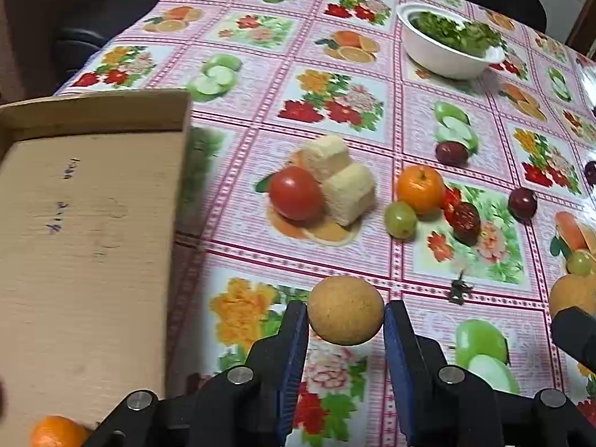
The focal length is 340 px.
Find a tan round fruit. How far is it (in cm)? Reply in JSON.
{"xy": [345, 311], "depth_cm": 11.4}
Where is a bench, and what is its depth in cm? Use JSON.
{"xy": [361, 417], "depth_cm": 15.7}
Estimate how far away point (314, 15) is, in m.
0.414
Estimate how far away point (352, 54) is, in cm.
37.5
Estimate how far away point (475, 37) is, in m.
0.359
